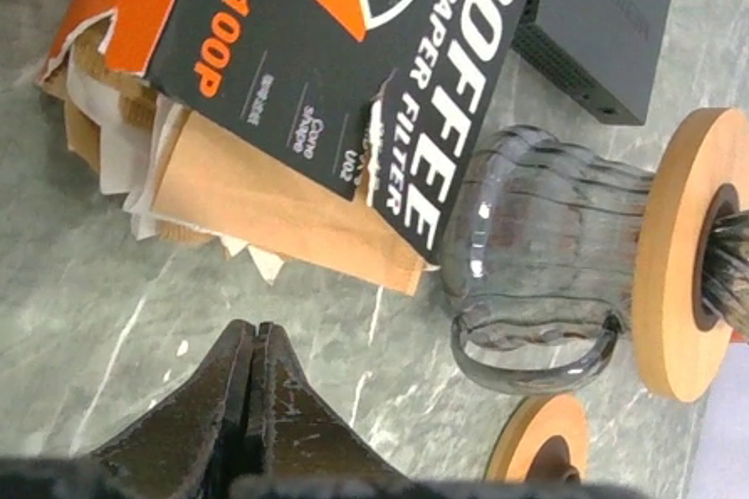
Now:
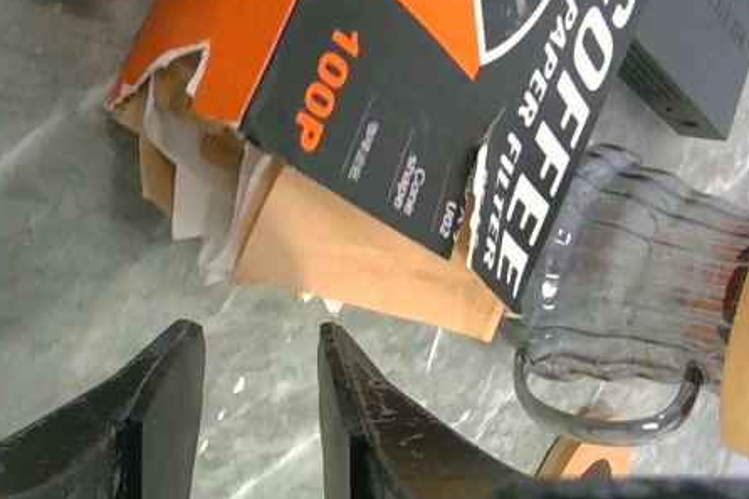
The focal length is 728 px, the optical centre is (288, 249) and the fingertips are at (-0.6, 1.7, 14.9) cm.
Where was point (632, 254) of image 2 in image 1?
[549, 220]
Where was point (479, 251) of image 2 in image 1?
[380, 194]
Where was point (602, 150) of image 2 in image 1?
[519, 130]
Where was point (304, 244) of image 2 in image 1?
[218, 189]
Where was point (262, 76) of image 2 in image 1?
[162, 31]
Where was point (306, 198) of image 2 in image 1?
[214, 146]
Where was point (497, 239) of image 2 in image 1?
[402, 189]
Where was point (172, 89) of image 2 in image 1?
[91, 56]
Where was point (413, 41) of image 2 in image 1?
[300, 5]
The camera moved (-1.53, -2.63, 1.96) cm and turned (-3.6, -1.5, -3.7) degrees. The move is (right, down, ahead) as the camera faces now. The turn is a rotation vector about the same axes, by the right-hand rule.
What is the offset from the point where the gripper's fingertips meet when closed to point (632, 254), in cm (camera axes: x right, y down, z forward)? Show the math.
Match in image 1: (549, 220)
Lens distortion: small
With the camera's turn undone = (549, 220) rotated by (3.6, 1.5, 3.7) degrees = (575, 191)
Parallax in y = 191 - 254 = -63 px
Pixels from centre = 191 - 249 = -58 px
Depth = (focal length * move down - pixels from centre * move ahead) / parallax = (728 * (-2.63) - (-58) * 1.96) / (-63) = (-1914.64 - (-113.68)) / (-63) = -1800.96 / (-63) = 28.6 cm
Right of the camera = (x - centre x) * depth / focal length = (632 - 288) * 28.6 / 728 = 13.5 cm
Down from the camera = (y - centre y) * depth / focal length = (254 - 249) * 28.6 / 728 = 0.2 cm
Offset = (right, down, depth) - fingertips = (13.5, 0.2, 28.6) - (-0.6, 1.7, 14.9) = (14.1, -1.5, 13.7) cm
Between the fingers? no
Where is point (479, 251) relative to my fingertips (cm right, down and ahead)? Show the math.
Match in image 1: (380, 194)
Lens distortion: small
With the camera's turn undone = (380, 194) rotated by (3.6, 1.5, 3.7) degrees = (405, 154)
Parallax in y = 154 - 251 = -97 px
Pixels from centre = 154 - 249 = -95 px
Depth = (focal length * move down - pixels from centre * move ahead) / parallax = (728 * (-2.63) - (-95) * 1.96) / (-97) = (-1914.64 - (-186.2)) / (-97) = -1728.44 / (-97) = 17.8 cm
Right of the camera = (x - centre x) * depth / focal length = (479 - 288) * 17.8 / 728 = 4.7 cm
Down from the camera = (y - centre y) * depth / focal length = (251 - 249) * 17.8 / 728 = 0.0 cm
Offset = (right, down, depth) - fingertips = (4.7, 0.0, 17.8) - (-0.6, 1.7, 14.9) = (5.3, -1.7, 2.9) cm
Between the fingers? no
